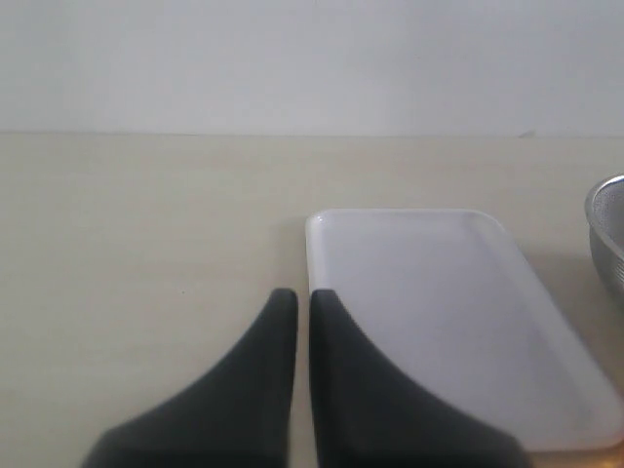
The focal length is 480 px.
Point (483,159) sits 612mm from the camera.
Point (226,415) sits 61mm from the camera.
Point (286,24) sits 564mm from the camera.
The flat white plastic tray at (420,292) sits 399mm from the camera.
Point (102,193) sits 505mm from the camera.
